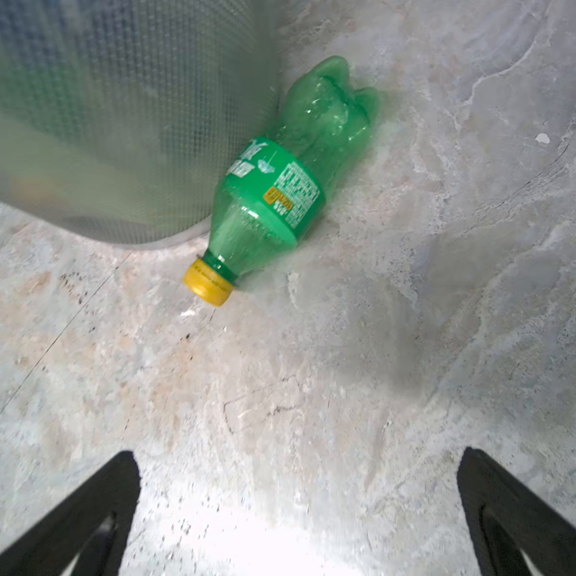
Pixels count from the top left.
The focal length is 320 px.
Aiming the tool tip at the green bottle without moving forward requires 1 cm left and 5 cm up.
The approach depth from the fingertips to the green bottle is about 12 cm.
